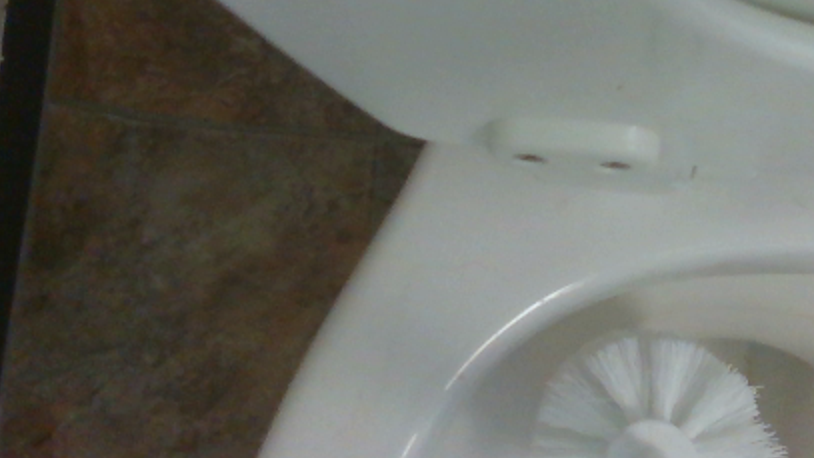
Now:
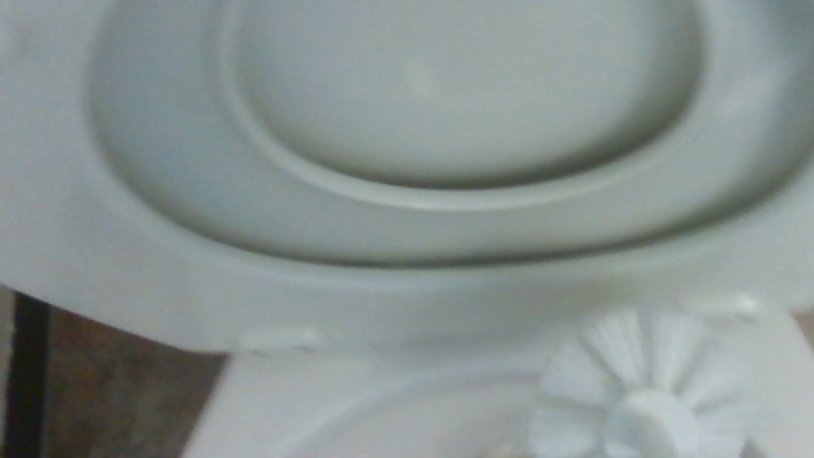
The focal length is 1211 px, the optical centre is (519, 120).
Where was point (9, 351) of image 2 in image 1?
out of view
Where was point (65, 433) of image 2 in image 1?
[55, 212]
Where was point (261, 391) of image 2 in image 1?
[462, 233]
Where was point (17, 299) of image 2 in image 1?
[11, 24]
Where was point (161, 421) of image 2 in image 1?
[184, 216]
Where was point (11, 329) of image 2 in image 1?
out of view
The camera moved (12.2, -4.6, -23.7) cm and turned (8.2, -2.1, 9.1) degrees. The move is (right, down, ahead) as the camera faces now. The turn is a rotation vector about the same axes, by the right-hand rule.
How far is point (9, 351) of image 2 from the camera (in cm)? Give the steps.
In image 1: out of view, so can't triangulate
Depth ≈ 84.4 cm
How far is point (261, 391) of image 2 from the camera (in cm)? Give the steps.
In image 1: (462, 233)
Lens distortion: small
With the camera's turn undone = (462, 233) rotated by (-8.2, 2.1, -9.1) degrees = (538, 415)
Shift in x = 538 − 261 = 277 px
Pixels from centre = 538 − 519 = 19 px
Depth = (focal length × move right − pixels from centre × move ahead) ÷ shift = (1211 × 12.2 − 19 × (-23.7)) ÷ 277 = (14774.2 − (-450.3)) ÷ 277 = 15224.5 ÷ 277 = 55.0 cm
